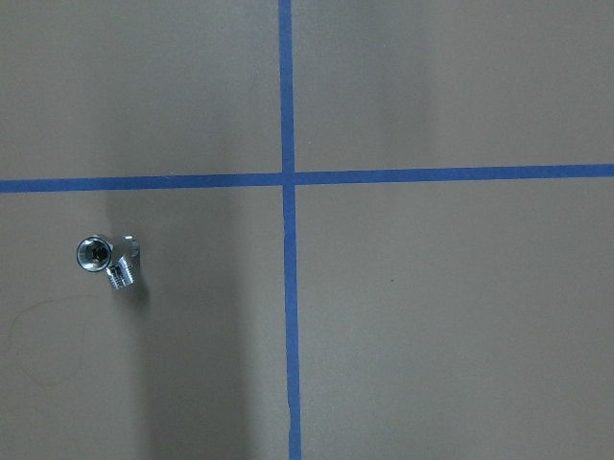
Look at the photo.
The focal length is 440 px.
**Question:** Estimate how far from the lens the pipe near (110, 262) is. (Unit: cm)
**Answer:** Approx. 30.0 centimetres.

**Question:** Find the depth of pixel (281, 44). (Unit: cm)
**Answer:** Approx. 35.0 centimetres.

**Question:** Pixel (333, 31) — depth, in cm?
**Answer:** Approx. 35.0 centimetres.

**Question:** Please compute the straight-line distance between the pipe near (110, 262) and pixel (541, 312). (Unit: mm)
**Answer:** Approx. 333 millimetres.

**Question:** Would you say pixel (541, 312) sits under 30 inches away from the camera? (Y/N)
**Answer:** Y.

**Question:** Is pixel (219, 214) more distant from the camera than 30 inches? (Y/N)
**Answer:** N.

